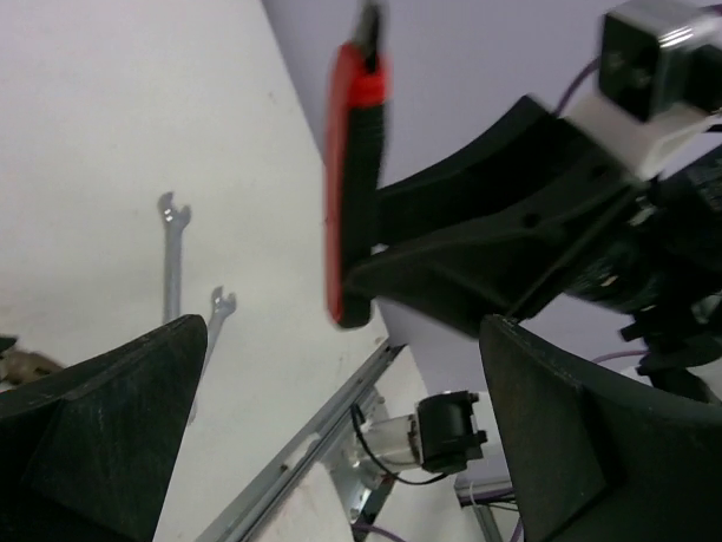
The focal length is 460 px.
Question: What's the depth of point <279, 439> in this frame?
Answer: about 47.6 cm

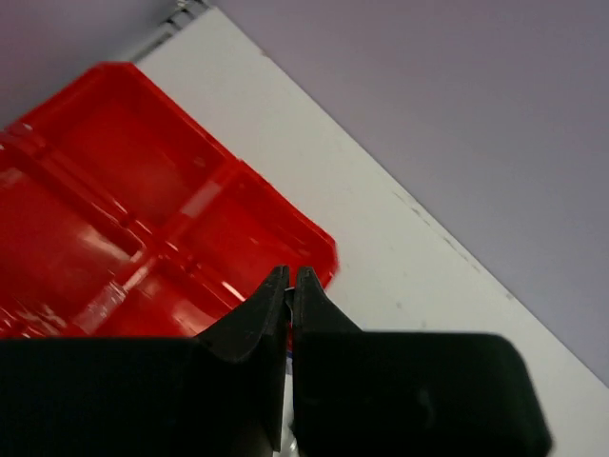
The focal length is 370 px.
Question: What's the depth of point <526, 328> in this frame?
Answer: about 63.7 cm

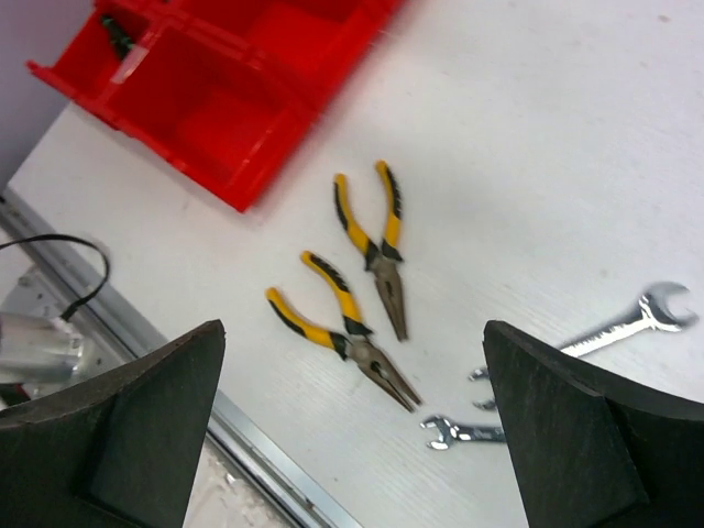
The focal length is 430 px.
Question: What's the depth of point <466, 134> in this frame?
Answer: about 38.9 cm

